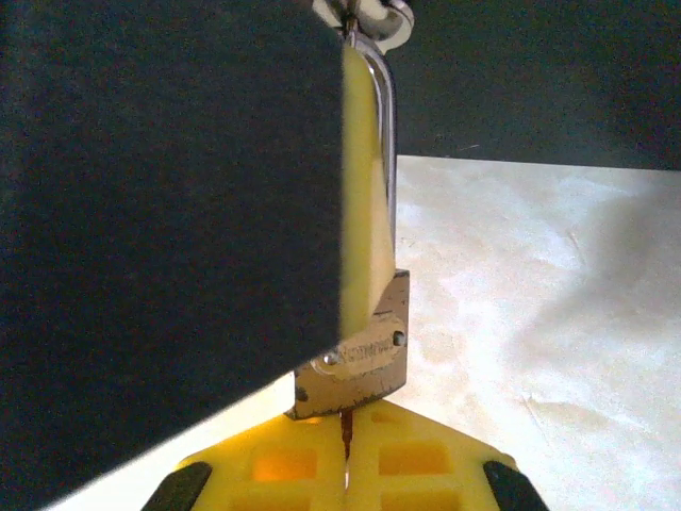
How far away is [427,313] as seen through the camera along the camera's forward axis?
0.122m

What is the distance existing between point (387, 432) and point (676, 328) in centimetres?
9.1

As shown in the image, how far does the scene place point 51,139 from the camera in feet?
0.093

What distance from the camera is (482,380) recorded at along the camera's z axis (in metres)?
0.115

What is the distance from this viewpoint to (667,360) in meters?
0.110

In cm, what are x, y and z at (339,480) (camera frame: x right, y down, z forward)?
(0.0, 3.2, 6.0)

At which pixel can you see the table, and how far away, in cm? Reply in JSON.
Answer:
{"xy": [553, 298], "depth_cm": 11.8}

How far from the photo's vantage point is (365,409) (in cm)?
8.1

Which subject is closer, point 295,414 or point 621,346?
point 295,414

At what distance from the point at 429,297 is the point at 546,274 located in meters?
0.034

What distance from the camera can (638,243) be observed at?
0.118 m

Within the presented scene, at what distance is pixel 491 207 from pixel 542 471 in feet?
0.242

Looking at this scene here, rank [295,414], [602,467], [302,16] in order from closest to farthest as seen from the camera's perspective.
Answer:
[302,16], [295,414], [602,467]

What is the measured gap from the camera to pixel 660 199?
0.395 feet

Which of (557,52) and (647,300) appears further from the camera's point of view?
(647,300)

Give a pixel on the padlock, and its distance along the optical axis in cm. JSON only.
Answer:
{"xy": [356, 368], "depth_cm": 7.9}

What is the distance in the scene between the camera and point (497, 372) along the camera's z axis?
11.5cm

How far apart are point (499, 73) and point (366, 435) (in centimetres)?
8.4

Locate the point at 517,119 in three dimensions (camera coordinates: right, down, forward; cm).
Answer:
(4.7, -3.7, 11.1)
